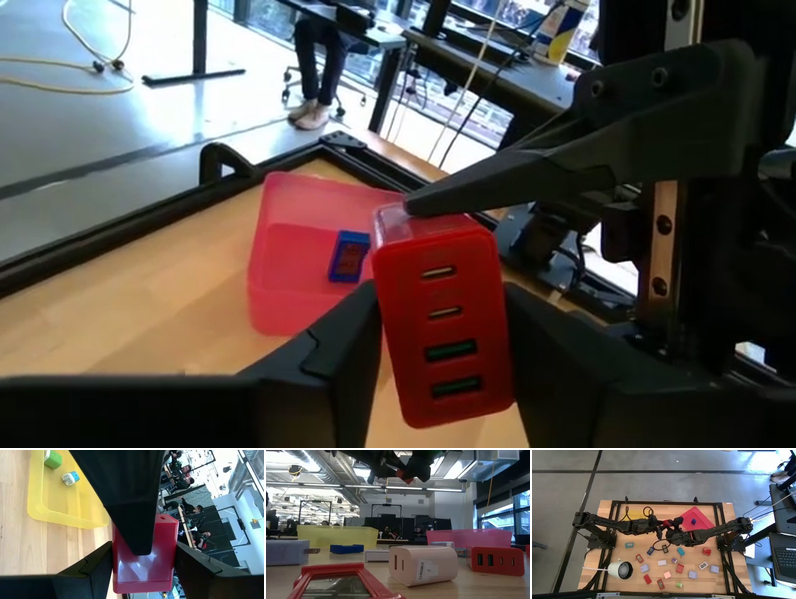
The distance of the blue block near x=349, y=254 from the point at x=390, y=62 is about 1862 mm.
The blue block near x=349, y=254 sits 425 mm from the camera.
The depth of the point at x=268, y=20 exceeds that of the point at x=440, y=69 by 2593 mm.
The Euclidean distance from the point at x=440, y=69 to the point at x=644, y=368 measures 981 mm.
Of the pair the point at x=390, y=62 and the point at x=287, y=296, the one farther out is the point at x=390, y=62.
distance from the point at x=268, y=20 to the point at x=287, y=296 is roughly 3892 mm
